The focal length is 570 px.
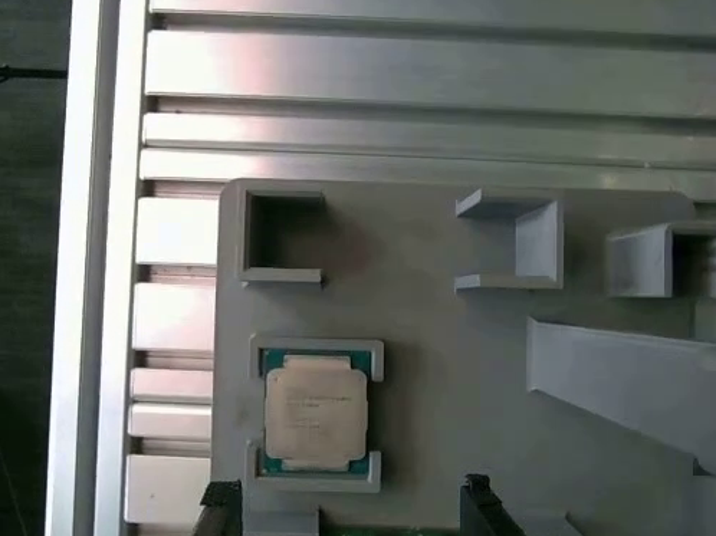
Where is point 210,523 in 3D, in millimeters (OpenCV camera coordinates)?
(-31, 55, 119)

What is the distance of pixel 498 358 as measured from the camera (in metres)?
0.262

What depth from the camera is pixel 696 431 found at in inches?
5.46

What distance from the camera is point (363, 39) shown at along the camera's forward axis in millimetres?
271

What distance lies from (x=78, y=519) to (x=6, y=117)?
1.107 m

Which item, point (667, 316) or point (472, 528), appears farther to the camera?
point (667, 316)

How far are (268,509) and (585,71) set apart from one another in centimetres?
25.0

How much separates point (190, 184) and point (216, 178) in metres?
0.013

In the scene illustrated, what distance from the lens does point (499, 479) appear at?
10.23 inches

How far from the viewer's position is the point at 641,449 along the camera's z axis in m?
0.265

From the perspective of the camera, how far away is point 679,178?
278 mm

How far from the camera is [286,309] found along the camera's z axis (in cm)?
25.6

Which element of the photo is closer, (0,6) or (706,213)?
(706,213)

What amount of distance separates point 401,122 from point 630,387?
15.3 cm

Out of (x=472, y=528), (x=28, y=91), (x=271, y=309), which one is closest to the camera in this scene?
(x=472, y=528)

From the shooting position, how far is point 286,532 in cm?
23.0

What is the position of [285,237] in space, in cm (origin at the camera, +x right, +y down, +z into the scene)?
(-3.3, -1.4, 25.8)

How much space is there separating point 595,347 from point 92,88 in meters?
0.242

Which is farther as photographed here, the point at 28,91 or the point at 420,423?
the point at 28,91

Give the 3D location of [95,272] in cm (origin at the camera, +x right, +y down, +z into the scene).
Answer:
(-12.3, 0.2, 25.9)

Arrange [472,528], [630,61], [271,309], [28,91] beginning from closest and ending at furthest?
[472,528], [271,309], [630,61], [28,91]

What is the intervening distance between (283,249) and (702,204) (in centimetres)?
19.8

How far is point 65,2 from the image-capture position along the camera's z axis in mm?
1121
